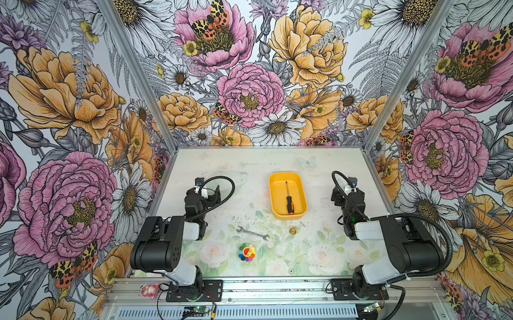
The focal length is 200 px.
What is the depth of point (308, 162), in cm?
117.0
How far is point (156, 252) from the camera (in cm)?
45.4
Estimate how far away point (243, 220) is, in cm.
93.8
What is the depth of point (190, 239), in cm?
66.0
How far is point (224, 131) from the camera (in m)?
1.195
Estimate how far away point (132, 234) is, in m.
0.885
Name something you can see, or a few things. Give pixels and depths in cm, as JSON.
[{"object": "orange black handled screwdriver", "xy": [290, 208], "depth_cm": 94.7}, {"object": "yellow plastic bin", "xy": [296, 187], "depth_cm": 105.6}, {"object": "rainbow flower toy", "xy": [246, 250], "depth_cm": 83.6}, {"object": "silver metal wrench", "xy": [241, 230], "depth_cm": 90.3}]
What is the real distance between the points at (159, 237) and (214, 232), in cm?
39.6
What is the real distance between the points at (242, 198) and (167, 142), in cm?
59.1
